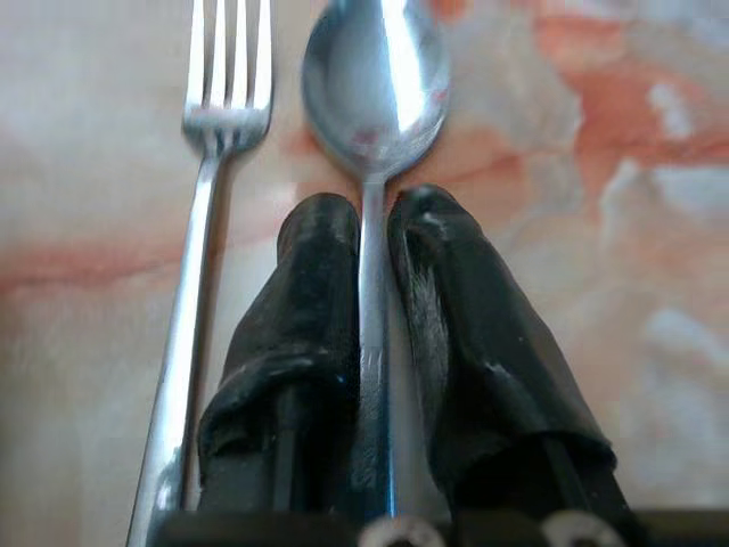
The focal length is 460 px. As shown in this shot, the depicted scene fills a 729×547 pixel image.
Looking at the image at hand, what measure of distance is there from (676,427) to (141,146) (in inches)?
5.65

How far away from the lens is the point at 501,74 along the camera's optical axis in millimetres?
147

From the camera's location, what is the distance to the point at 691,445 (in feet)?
0.32

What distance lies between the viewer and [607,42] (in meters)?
0.16

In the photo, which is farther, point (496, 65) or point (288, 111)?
point (496, 65)

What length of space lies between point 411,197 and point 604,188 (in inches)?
2.46

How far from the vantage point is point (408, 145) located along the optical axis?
127 millimetres

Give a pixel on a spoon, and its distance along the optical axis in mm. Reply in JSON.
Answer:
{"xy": [377, 79], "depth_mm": 127}

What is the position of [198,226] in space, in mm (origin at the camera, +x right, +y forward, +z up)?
(-38, 106, 10)

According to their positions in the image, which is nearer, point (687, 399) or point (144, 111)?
point (687, 399)

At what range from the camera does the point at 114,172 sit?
11.6 centimetres

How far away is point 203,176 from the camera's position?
0.373 feet

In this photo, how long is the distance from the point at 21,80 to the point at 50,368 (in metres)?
0.09

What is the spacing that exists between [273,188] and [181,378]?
0.163ft

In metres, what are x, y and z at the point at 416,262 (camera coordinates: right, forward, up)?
(0.010, 0.086, 0.001)

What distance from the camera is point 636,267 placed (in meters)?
0.12

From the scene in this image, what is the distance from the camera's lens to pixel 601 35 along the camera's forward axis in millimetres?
166
